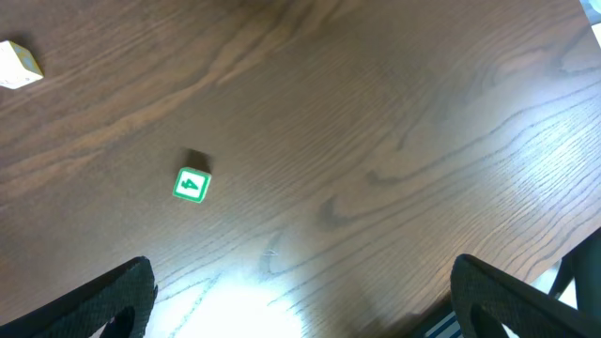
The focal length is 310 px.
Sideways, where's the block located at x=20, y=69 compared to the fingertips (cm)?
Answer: Left: 25.7 centimeters
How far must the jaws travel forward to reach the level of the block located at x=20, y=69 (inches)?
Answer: ~8.5 inches
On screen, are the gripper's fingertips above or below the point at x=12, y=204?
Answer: Below
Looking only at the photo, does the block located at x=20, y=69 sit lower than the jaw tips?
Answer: No
